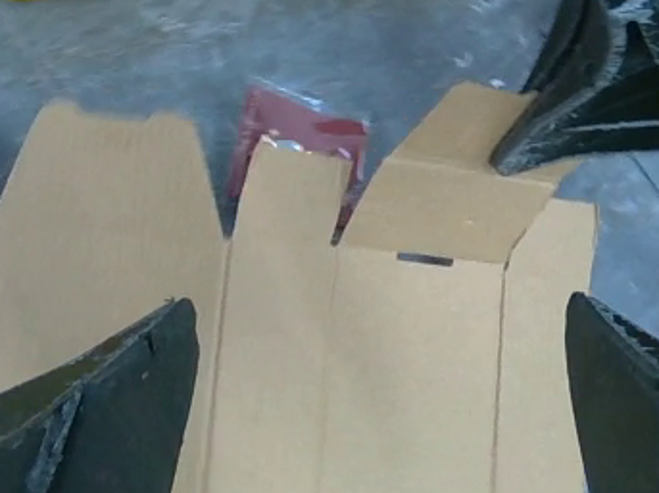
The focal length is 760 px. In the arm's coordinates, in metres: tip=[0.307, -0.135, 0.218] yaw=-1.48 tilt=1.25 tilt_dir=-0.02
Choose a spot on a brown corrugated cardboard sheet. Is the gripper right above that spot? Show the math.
Brown corrugated cardboard sheet: at (379, 490)
Where the gripper would land: (231, 412)
Gap right in the image: about 0.069 m
Gap up in the image: about -0.030 m
Image right, in the arm's axes = (cos(yaw), sin(yaw)) = (cos(-1.48), sin(-1.48)) = (0.091, -0.996)
Image up, in the arm's axes = (-sin(yaw), cos(yaw)) = (0.996, 0.091)
Move = gap right * image right + gap up * image up = 0.069 * (0.091, -0.996) + (-0.030) * (0.996, 0.091) = (-0.024, -0.071) m
New position = tip + move = (0.307, -0.135) + (-0.024, -0.071) = (0.283, -0.206) m
Distance to move = sqrt((-0.024)^2 + (-0.071)^2) = 0.075 m
Lined up (within 0.02 m)? 0.075 >= 0.02, so no
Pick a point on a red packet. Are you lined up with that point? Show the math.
Red packet: at (275, 117)
Where the gripper would land: (231, 412)
Gap right in the image: about 0.013 m
Gap up in the image: about 0.144 m
Image right, in the arm's axes = (cos(yaw), sin(yaw)) = (cos(-1.48), sin(-1.48)) = (0.091, -0.996)
Image up, in the arm's axes = (-sin(yaw), cos(yaw)) = (0.996, 0.091)
Move = gap right * image right + gap up * image up = 0.013 * (0.091, -0.996) + 0.144 * (0.996, 0.091) = (0.145, 0.000) m
New position = tip + move = (0.307, -0.135) + (0.145, 0.000) = (0.452, -0.135) m
Distance to move = sqrt(0.145^2 + 0.000^2) = 0.145 m
Lined up (within 0.02 m)? 0.145 >= 0.02, so no
